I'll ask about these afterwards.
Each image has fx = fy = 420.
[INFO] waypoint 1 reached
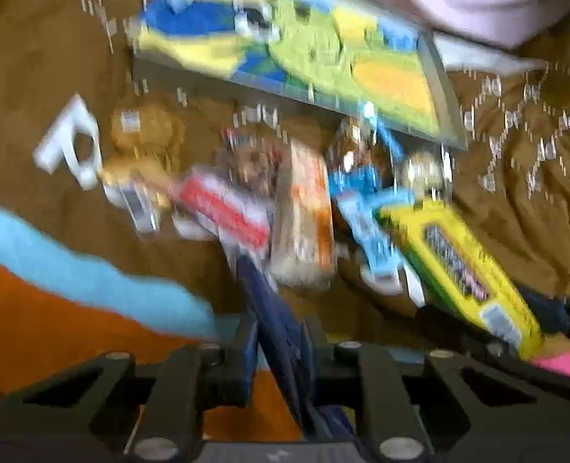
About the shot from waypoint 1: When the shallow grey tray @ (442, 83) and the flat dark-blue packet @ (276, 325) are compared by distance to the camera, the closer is the flat dark-blue packet.
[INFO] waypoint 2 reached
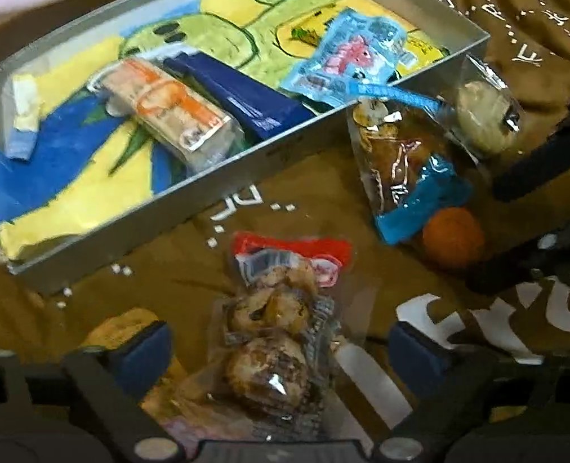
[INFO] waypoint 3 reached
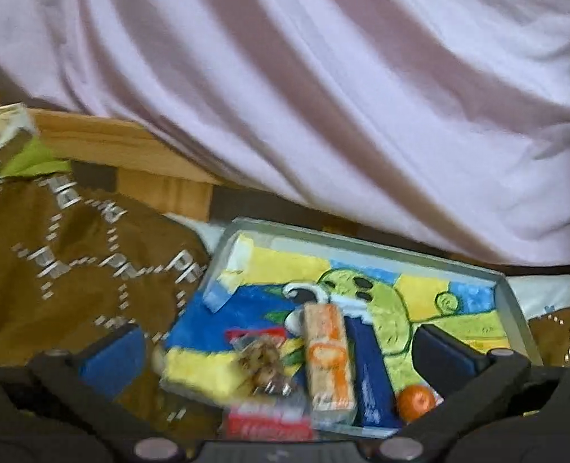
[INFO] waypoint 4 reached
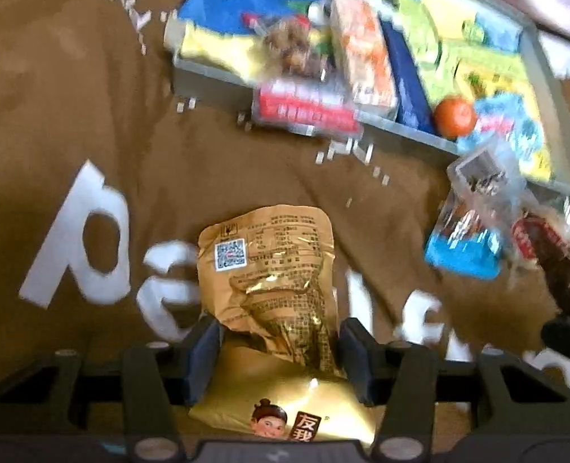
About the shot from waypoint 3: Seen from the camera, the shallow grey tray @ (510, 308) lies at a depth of 44.2 centimeters.
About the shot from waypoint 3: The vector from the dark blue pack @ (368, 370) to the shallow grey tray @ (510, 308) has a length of 21.6 centimeters.
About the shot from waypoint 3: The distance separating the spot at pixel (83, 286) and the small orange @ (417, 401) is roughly 29.1 centimeters.
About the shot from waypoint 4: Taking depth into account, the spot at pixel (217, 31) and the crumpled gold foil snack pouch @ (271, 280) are 20.2 centimeters apart.
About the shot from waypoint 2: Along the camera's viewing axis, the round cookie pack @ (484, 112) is 22.6 centimeters out.
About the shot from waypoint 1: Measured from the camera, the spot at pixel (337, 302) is 27.2 centimeters away.
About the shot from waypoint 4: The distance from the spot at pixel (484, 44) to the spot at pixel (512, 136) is 15.6 centimeters.
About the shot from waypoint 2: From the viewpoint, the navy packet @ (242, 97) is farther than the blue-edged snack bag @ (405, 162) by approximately 4.7 centimeters.
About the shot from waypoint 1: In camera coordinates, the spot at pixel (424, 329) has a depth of 18.3 centimeters.
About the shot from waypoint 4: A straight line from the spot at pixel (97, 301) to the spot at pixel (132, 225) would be 4.8 centimeters long.
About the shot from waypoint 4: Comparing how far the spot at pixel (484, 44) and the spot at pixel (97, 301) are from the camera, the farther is the spot at pixel (484, 44).
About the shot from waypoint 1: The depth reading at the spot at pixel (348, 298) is 27.9 centimeters.
